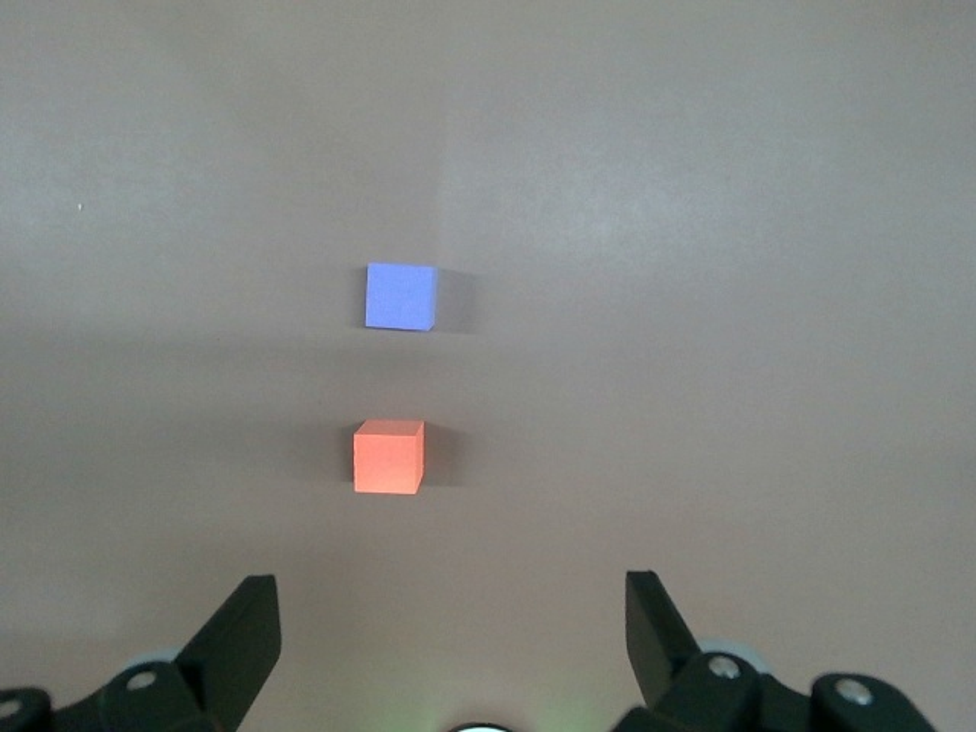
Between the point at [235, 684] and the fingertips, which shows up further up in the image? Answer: the fingertips
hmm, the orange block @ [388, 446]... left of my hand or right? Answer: left
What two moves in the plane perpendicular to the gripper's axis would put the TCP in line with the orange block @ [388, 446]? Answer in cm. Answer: 9 to the left, 6 down
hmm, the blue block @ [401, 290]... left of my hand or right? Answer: left
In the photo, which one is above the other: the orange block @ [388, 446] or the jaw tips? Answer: the orange block @ [388, 446]
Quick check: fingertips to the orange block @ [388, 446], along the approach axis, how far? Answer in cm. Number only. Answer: 41
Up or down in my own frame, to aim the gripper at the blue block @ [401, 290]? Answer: up
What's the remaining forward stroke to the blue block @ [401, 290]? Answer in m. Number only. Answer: 0.40
